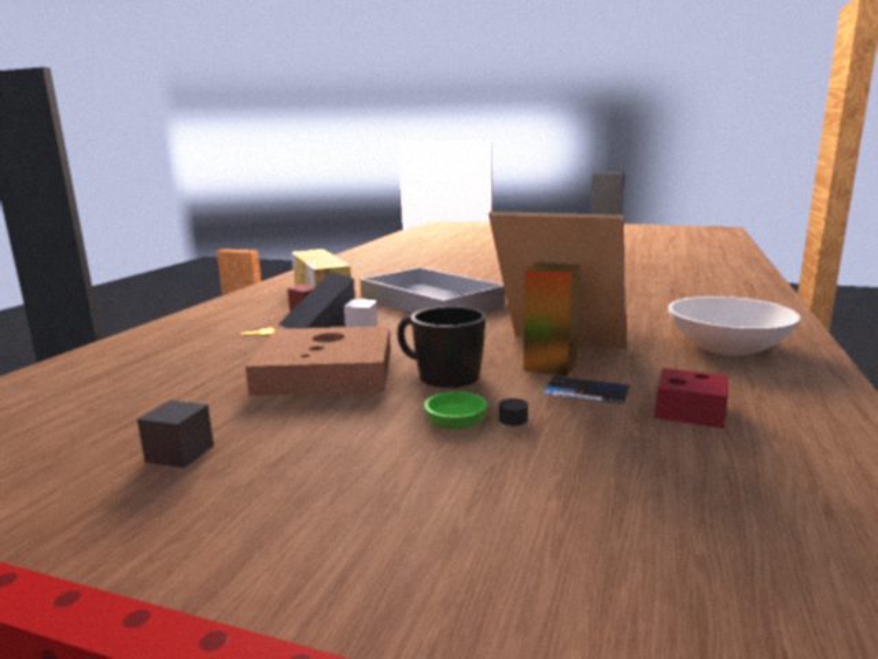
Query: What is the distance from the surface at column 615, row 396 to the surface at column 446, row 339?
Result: 19.1 cm
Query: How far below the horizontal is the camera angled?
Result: 17 degrees
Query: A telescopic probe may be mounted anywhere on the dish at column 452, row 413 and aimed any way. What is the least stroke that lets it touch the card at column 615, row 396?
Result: 8.2 cm
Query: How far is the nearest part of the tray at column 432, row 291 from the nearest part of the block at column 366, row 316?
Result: 8.0 cm
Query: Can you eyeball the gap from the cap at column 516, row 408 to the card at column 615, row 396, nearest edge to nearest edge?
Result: 6.1 cm
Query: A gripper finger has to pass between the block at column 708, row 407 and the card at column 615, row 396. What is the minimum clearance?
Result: 3.3 cm
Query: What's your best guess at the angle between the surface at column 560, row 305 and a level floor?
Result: 90 degrees
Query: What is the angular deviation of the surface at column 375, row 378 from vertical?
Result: 0 degrees
